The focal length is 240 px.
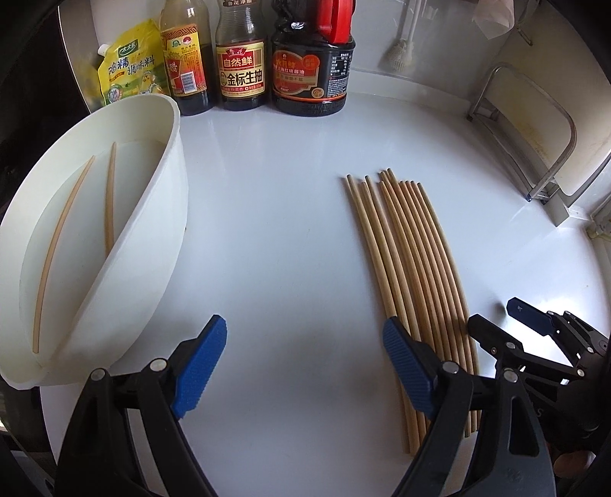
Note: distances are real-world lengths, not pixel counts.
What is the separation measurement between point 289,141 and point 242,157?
0.177 ft

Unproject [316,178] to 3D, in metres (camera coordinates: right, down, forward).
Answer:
(0.010, -0.070, 0.205)

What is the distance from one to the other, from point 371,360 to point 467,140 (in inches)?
14.40

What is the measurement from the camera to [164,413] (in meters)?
0.048

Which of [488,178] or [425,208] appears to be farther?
[488,178]

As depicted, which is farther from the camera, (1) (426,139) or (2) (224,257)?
(1) (426,139)

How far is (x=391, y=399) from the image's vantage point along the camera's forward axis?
0.126 m

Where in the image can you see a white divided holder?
[114, 237]

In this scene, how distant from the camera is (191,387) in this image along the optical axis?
0.230ft

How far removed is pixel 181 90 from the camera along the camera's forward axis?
214 millimetres

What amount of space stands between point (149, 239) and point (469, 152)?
1.282 ft

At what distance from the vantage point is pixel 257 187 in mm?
196

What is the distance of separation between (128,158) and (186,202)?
0.120m

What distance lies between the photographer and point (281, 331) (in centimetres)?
14.4

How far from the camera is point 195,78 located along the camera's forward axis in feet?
0.672

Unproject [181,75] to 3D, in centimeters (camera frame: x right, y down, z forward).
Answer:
(-15.3, -22.3, 19.4)

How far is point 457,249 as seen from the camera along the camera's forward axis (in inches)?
7.13

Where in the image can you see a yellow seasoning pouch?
[130,72]

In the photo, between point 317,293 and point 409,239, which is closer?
point 317,293
